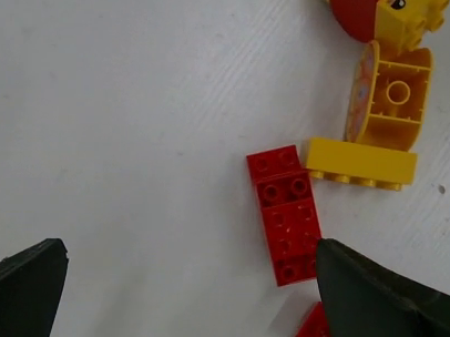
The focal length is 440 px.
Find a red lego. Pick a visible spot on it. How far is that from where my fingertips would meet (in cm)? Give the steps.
Where the fingertips would meet: at (186, 248), depth ≈ 14.9 cm
Red lego: at (280, 179), depth ≈ 25.5 cm
Forward = object depth − fingertip depth = 25.5 − 14.9 = 10.6 cm
Right of the fingertips ≈ 5.1 cm
Down from the fingertips ≈ -2.9 cm
Distance = √(forward² + right² + down²) = √(10.6² + 5.1² + (-2.9)²) = 12.1 cm
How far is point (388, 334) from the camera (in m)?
0.09
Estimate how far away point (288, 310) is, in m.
0.29
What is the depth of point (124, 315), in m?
0.30
